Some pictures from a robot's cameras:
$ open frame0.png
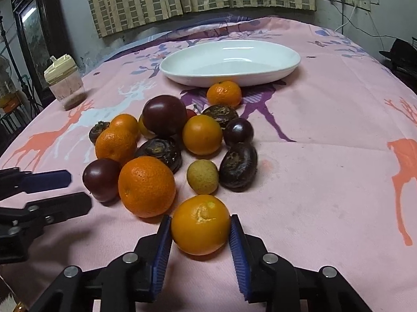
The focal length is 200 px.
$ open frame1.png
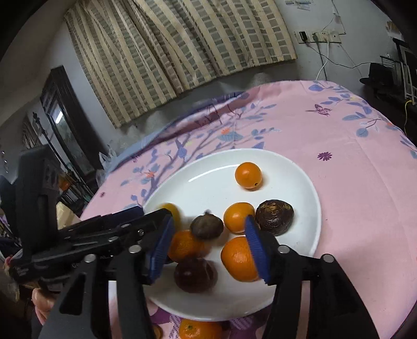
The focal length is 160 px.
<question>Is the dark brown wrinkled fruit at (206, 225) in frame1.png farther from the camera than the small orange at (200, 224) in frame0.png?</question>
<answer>Yes</answer>
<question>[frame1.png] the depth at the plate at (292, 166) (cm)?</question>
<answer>19.3</answer>
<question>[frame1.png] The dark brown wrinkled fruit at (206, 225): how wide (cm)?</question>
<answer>3.5</answer>
